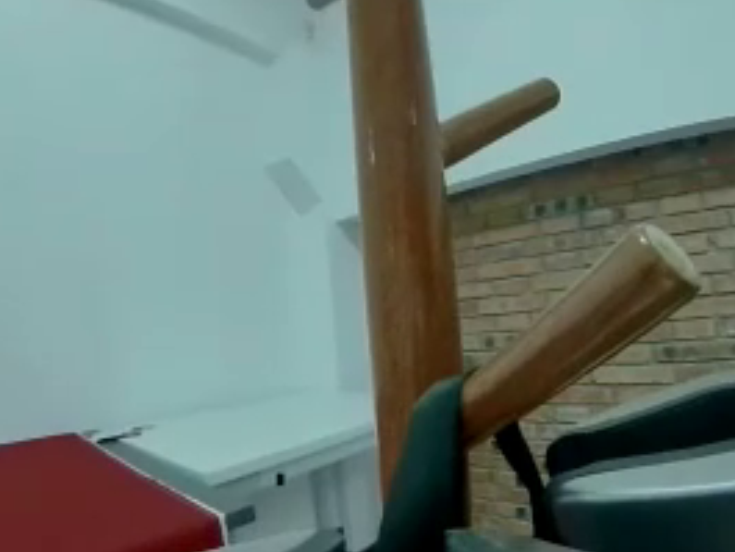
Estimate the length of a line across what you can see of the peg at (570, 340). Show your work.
True size ≈ 1.6 cm
Edges: (547, 308), (592, 371)
Size in the image = sqrt((592 - 547)^2 + (371 - 308)^2) = 77 px
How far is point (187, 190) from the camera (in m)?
1.226
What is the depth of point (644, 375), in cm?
109.2
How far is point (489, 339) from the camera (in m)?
1.380
